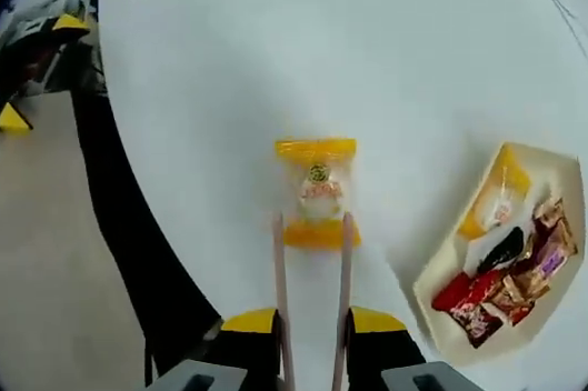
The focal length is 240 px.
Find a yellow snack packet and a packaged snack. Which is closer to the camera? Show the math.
Yellow snack packet: pixel (318, 163), depth: about 14.7 cm
Packaged snack: pixel (506, 186), depth: about 12.2 cm
Depths: 12.2 < 14.7
Closer: packaged snack
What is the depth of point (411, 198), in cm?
15.8
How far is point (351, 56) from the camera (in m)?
0.145
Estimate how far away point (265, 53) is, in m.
0.150
